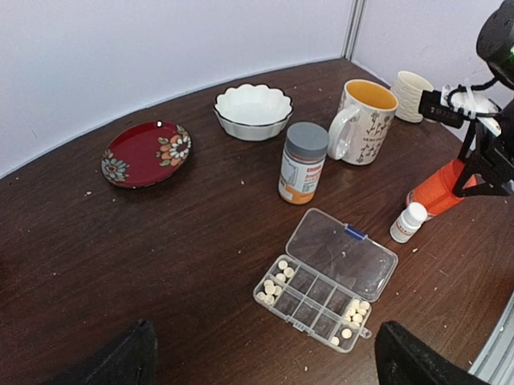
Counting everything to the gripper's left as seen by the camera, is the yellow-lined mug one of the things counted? No.
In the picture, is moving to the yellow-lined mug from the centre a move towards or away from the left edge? Away from.
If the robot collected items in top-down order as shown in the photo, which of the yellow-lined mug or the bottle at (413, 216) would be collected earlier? The yellow-lined mug.
